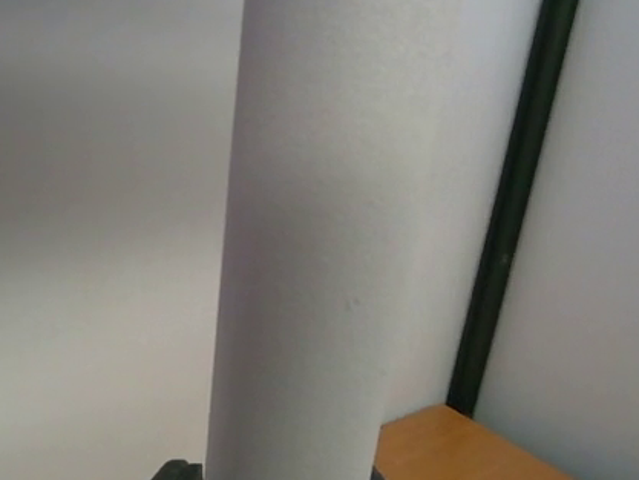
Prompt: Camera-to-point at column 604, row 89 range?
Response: 651 mm

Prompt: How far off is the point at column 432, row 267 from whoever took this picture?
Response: 682 mm

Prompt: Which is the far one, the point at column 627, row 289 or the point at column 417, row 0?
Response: the point at column 627, row 289

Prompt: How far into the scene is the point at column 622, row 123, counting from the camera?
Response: 640 mm

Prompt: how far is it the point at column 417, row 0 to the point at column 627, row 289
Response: 674 mm

